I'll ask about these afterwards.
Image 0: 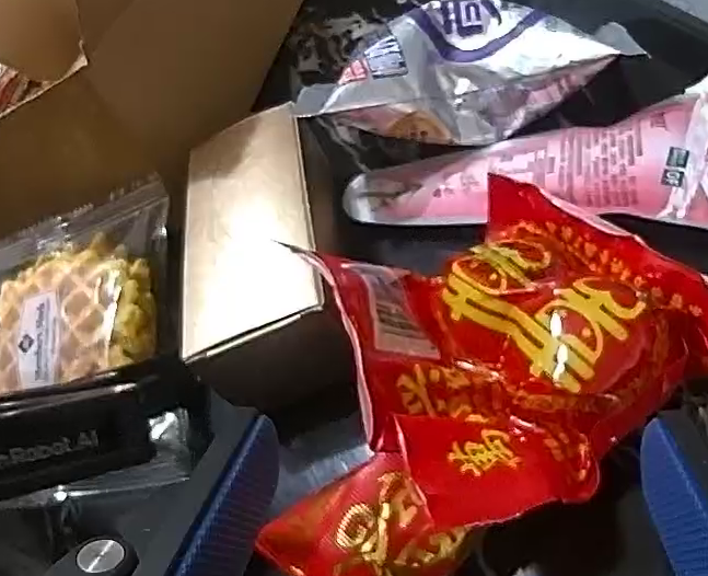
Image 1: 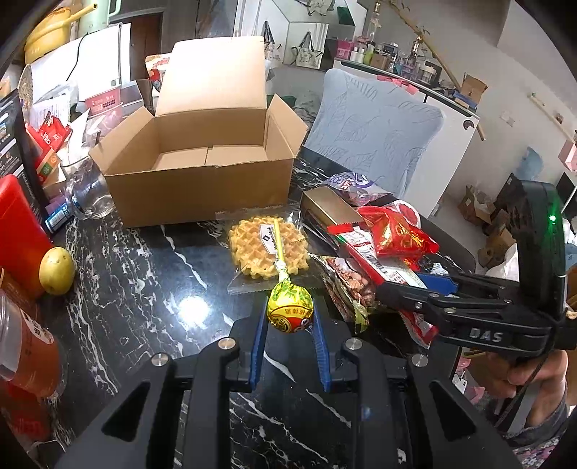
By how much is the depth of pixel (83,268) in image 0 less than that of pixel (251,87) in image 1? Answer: 11.9 cm
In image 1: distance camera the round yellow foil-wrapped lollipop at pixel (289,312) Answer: 10.4 cm
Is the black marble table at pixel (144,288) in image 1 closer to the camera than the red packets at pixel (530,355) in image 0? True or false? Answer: False
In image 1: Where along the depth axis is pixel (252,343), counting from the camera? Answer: 8.0 cm
